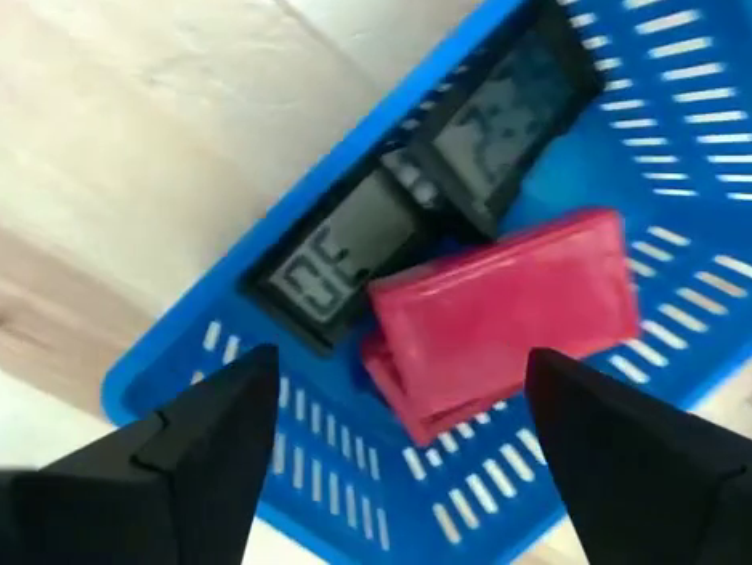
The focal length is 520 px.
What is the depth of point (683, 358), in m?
0.139
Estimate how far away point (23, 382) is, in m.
0.160
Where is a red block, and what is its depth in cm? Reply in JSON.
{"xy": [501, 315], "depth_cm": 13.0}
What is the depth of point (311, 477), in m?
0.139
